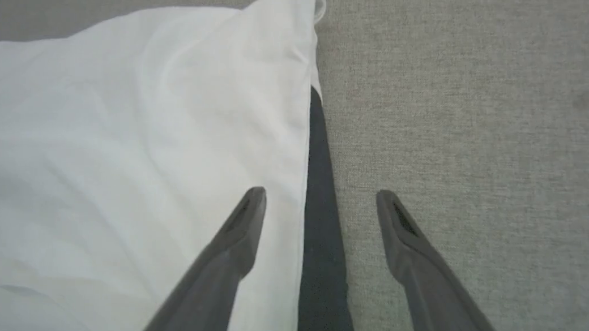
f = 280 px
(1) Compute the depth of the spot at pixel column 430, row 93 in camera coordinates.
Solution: 5.4 in, roughly.
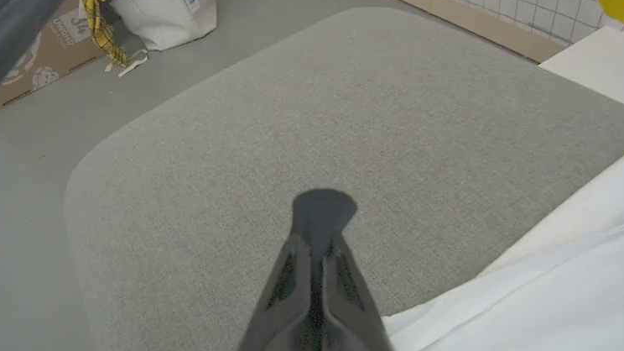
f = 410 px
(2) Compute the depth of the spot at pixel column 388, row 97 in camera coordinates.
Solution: 17.5 in, roughly.
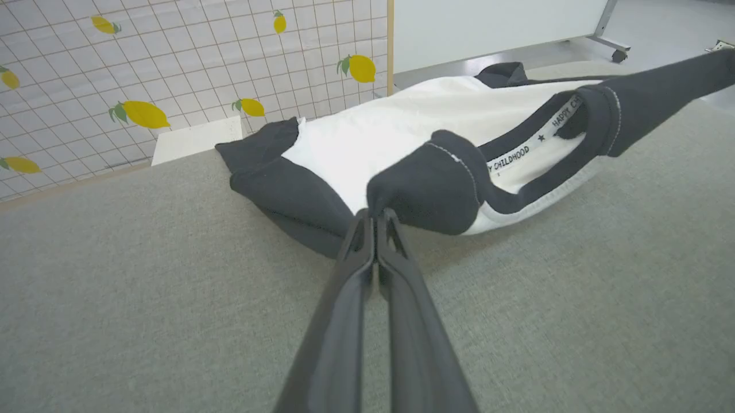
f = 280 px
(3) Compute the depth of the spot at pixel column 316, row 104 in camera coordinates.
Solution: 34.7 in, roughly.
